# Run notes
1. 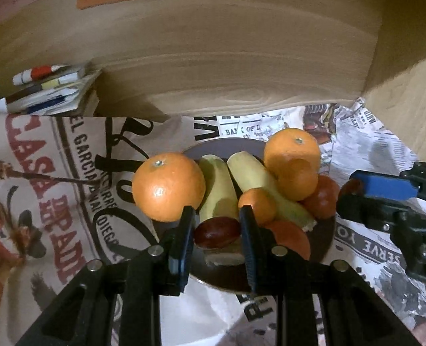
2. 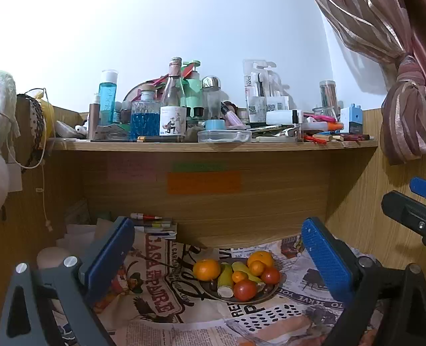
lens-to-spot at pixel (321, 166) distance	23 inches
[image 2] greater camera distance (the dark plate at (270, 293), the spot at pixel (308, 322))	the dark plate at (270, 293)
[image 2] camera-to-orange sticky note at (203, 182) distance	22 inches
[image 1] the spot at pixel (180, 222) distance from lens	4 inches
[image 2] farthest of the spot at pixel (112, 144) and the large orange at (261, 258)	the large orange at (261, 258)
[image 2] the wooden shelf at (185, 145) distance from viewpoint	13 inches
